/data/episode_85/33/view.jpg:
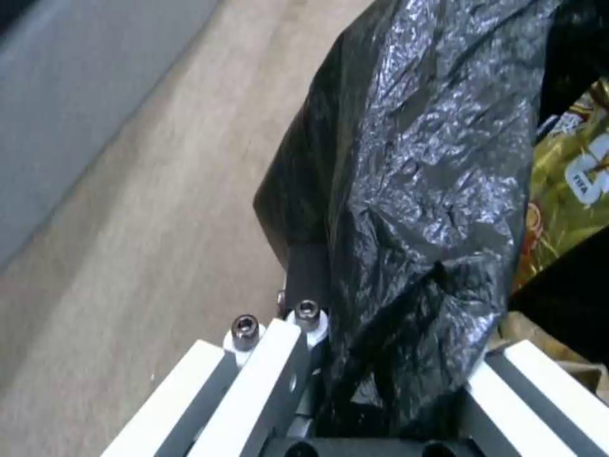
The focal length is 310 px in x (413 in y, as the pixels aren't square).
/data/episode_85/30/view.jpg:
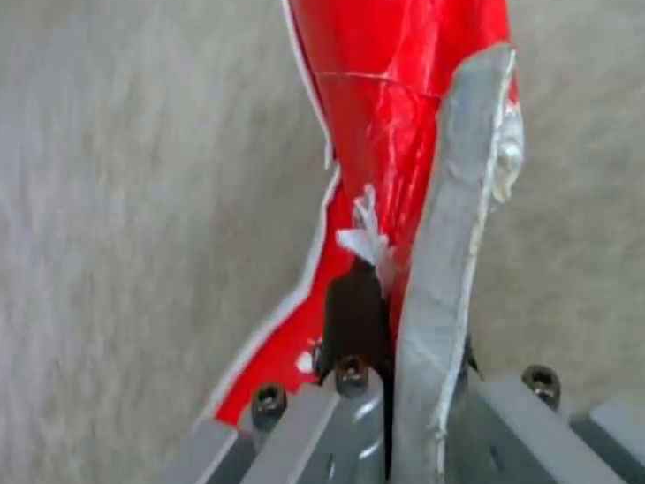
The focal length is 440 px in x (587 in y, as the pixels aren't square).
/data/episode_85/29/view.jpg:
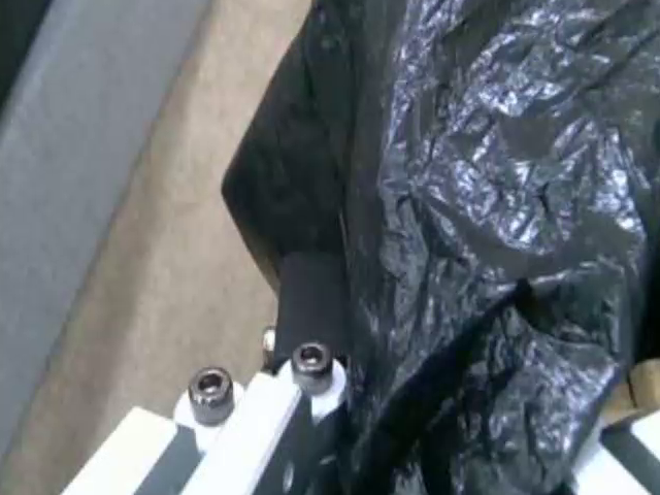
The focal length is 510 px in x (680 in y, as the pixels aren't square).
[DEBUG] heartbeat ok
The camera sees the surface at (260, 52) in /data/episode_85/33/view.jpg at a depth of 0.60 meters.
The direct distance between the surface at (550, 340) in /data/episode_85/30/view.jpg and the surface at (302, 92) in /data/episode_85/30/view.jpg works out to 0.12 meters.
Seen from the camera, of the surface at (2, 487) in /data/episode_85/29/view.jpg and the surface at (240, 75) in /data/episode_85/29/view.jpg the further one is the surface at (240, 75) in /data/episode_85/29/view.jpg.
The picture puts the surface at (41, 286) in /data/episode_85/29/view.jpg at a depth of 0.46 meters.
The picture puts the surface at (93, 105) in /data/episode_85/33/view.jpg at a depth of 0.42 meters.
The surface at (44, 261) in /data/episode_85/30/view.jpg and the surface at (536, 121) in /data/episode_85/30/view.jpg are 0.19 meters apart.
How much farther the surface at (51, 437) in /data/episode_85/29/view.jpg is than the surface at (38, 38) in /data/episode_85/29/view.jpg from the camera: 0.08 meters.
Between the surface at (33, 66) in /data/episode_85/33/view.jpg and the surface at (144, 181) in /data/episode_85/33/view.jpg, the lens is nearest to the surface at (33, 66) in /data/episode_85/33/view.jpg.
